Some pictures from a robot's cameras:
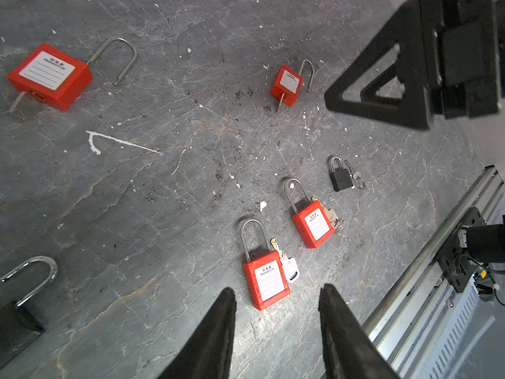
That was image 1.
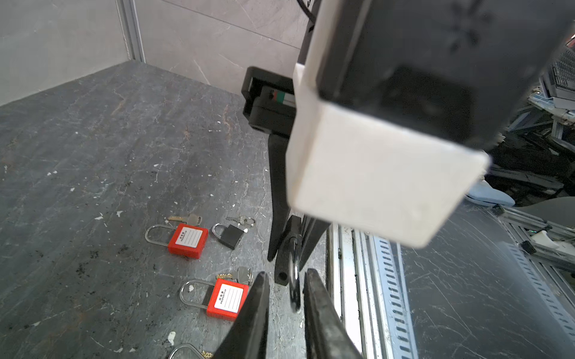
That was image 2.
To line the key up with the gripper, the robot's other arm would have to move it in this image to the right.
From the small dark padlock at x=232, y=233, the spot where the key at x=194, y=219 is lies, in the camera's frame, 7 cm left, 2 cm up and 1 cm forward.
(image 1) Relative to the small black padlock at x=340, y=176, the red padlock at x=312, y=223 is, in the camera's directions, 5 cm left, 6 cm down and 6 cm back.
